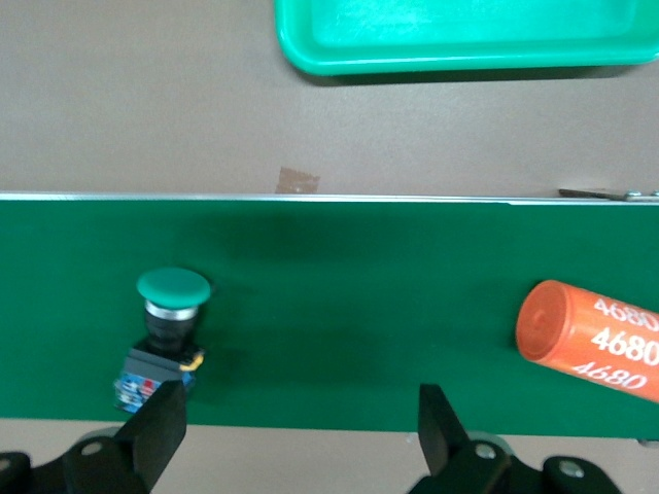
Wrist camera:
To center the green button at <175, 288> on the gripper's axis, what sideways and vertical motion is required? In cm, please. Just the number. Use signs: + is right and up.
(-7.8, 2.9)
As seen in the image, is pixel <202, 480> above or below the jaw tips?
below
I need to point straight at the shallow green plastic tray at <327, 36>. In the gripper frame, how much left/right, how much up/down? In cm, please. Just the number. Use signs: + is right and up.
(0.9, 19.0)
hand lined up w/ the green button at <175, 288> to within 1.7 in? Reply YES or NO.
NO
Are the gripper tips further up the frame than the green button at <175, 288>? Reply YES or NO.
NO
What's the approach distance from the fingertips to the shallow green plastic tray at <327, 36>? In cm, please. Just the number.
12.7
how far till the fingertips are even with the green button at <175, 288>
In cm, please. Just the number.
6.8
